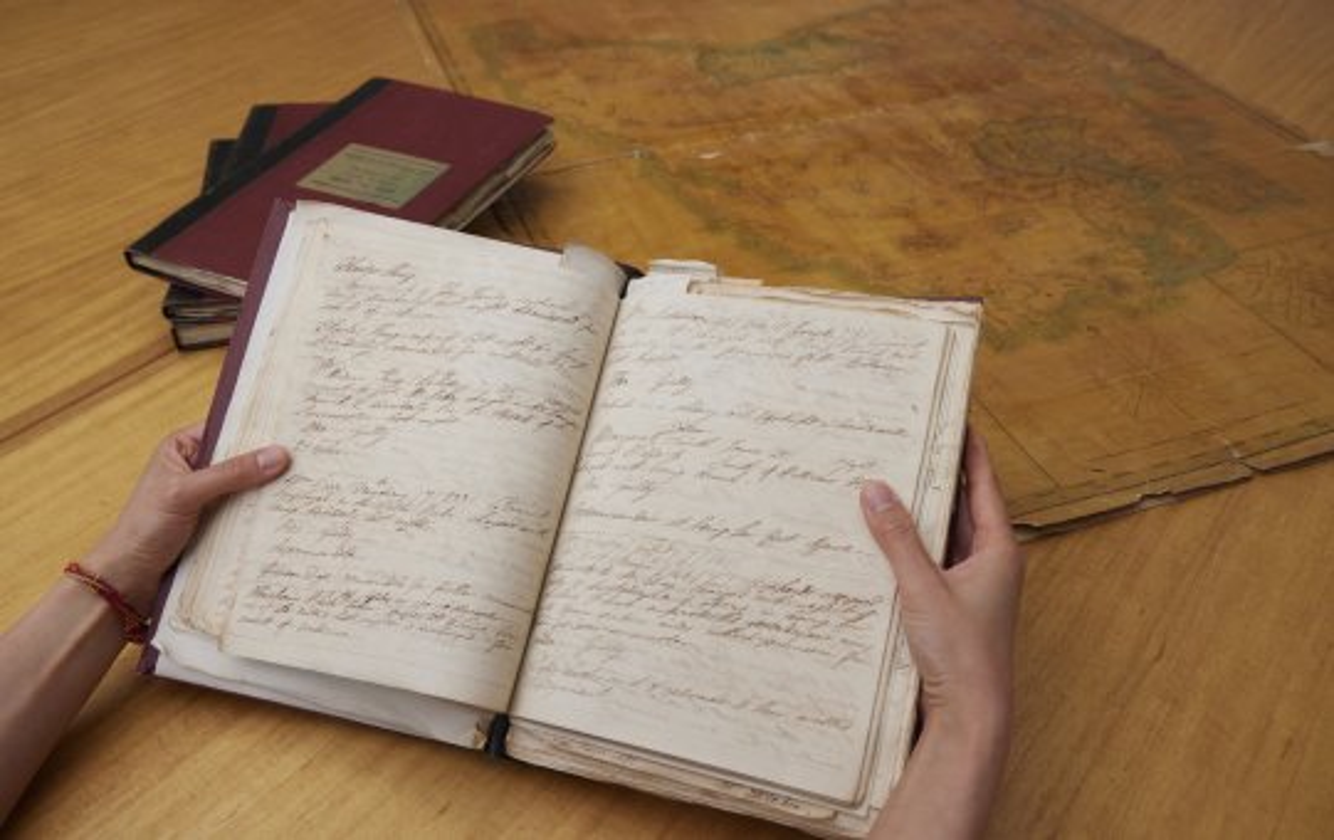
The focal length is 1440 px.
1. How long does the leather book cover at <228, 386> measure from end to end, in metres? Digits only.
0.278
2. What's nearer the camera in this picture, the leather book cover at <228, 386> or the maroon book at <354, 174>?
leather book cover
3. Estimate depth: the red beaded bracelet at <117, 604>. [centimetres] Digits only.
79.3
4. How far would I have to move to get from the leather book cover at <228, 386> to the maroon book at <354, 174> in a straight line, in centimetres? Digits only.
32.0
